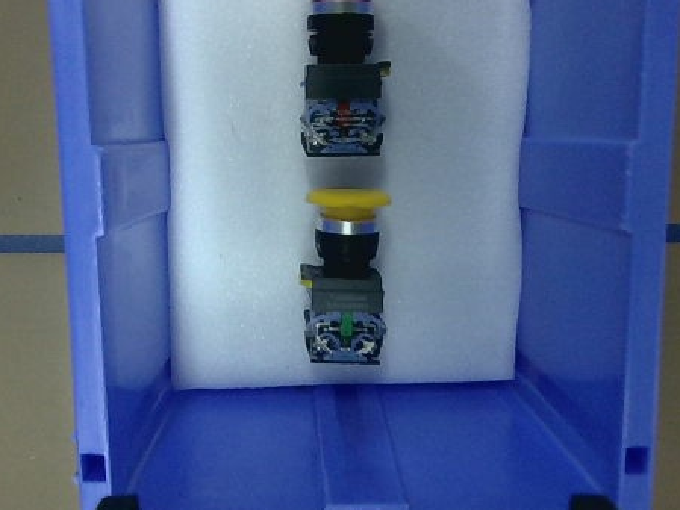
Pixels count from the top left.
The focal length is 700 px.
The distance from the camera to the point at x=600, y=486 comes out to 26.1 centimetres.
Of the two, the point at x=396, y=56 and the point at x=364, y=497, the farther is the point at x=396, y=56.
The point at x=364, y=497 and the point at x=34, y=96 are 25.2 centimetres apart.
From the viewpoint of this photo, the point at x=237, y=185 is 33.3 centimetres away.
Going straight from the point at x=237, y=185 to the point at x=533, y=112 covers 14.1 centimetres.
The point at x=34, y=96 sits 34.8 centimetres from the camera.
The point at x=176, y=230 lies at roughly 33.4 centimetres from the camera.
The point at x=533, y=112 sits 32.6 centimetres from the camera.
